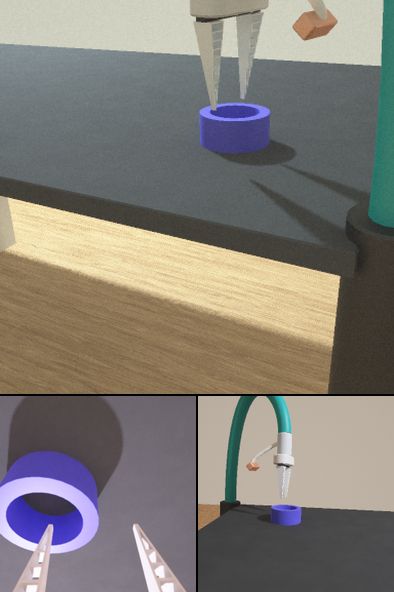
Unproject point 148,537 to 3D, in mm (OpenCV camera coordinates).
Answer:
(75, 66, 273)

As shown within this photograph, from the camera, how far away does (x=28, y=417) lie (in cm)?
16.4

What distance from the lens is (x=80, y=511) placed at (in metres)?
0.170

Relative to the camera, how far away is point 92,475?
202mm

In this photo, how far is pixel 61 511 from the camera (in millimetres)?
234

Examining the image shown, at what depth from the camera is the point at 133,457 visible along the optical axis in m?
0.192

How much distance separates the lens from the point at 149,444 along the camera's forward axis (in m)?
0.185

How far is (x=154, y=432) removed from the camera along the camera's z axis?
0.178 m

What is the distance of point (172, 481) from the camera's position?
0.699ft

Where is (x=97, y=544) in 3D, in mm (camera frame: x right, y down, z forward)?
(-1, 79, 280)

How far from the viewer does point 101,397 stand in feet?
0.518

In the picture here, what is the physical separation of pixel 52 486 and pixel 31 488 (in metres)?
0.018

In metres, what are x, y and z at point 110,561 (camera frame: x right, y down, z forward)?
(0.022, 0.117, 0.310)
